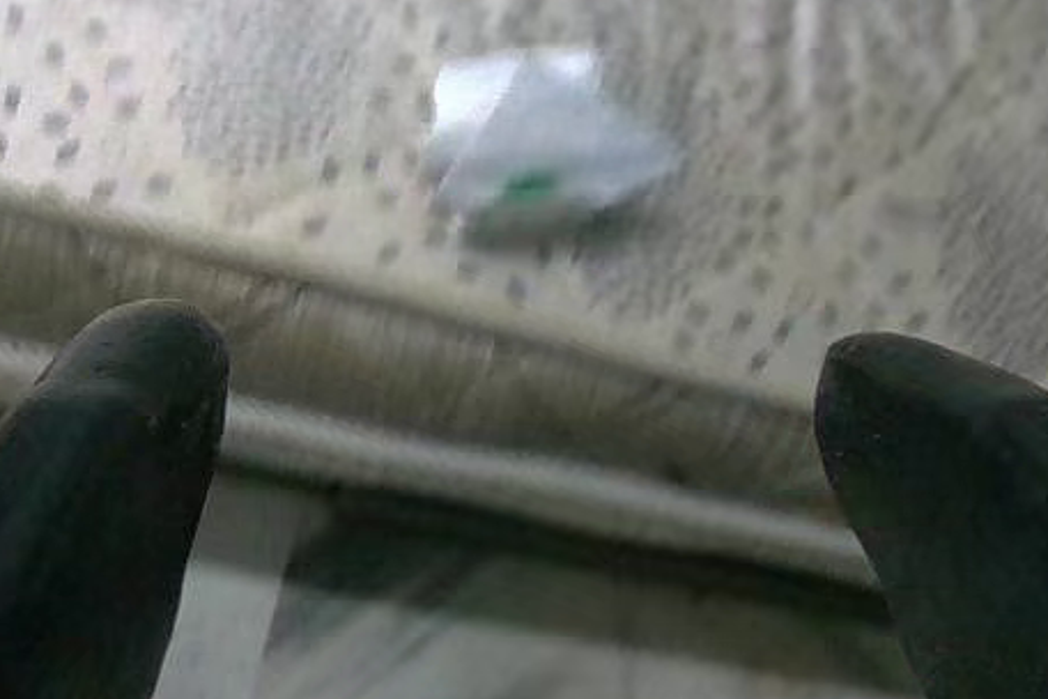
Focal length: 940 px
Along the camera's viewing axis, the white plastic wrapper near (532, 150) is 0.332m out.
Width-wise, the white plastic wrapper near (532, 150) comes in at 0.078m.
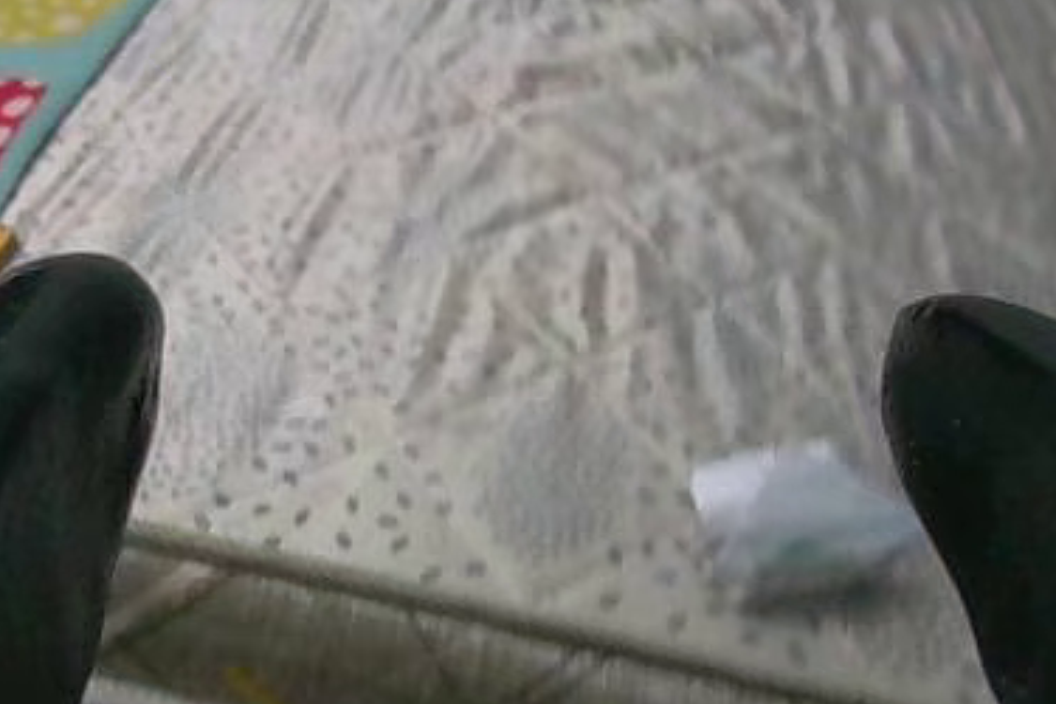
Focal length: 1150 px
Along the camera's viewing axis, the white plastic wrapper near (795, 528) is 0.451m out.
